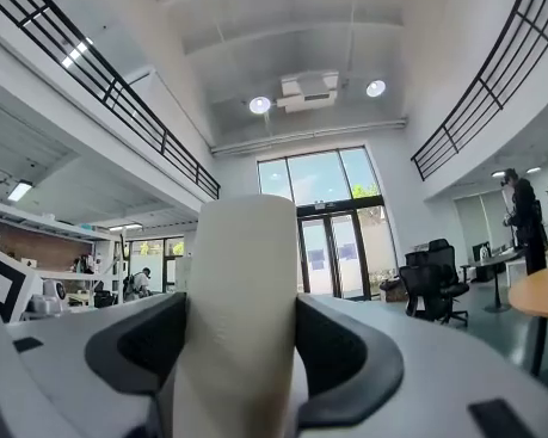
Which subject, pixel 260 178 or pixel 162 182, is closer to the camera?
pixel 162 182

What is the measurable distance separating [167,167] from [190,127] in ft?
7.915

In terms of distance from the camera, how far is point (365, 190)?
5350 mm

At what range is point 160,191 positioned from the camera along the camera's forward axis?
2368 millimetres

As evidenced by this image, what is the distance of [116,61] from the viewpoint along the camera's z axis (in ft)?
7.055

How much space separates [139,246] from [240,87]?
6.417 meters

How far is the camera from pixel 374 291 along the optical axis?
15.445 feet

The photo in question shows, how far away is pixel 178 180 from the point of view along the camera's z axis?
268.6 centimetres

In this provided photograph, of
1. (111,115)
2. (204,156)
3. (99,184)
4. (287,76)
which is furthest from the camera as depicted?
(204,156)

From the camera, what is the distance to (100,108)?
3.881 feet

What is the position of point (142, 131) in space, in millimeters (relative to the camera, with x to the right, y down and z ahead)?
(-2162, -1466, 2308)

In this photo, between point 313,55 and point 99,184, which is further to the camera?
point 313,55

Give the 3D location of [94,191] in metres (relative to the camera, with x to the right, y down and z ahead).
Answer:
(-3.309, -0.466, 2.336)

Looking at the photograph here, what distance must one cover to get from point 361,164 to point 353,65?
3026 mm

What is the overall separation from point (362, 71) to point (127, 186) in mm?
6899

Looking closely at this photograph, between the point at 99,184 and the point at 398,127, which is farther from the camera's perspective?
the point at 398,127

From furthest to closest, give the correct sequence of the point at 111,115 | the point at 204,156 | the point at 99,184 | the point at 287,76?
the point at 204,156
the point at 287,76
the point at 99,184
the point at 111,115

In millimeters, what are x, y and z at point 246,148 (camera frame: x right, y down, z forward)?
(-810, -2192, 5299)

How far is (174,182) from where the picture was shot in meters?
2.682

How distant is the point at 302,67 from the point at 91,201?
6366 millimetres

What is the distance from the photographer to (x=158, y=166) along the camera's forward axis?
2.188 metres

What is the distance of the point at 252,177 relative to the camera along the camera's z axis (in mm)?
5468

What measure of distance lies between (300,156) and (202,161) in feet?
10.328
